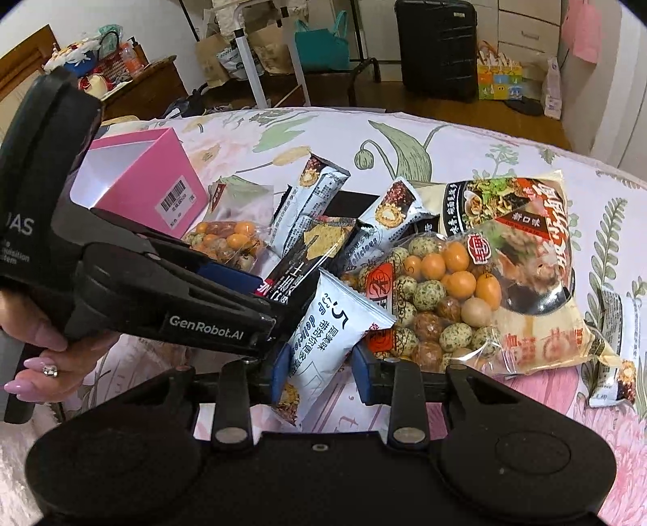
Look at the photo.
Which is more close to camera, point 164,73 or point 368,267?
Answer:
point 368,267
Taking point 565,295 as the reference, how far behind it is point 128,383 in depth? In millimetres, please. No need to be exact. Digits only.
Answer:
91
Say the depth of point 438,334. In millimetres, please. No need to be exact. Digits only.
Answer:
150
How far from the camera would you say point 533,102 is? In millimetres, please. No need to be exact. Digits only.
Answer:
1066
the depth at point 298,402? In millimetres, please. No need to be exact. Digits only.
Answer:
139
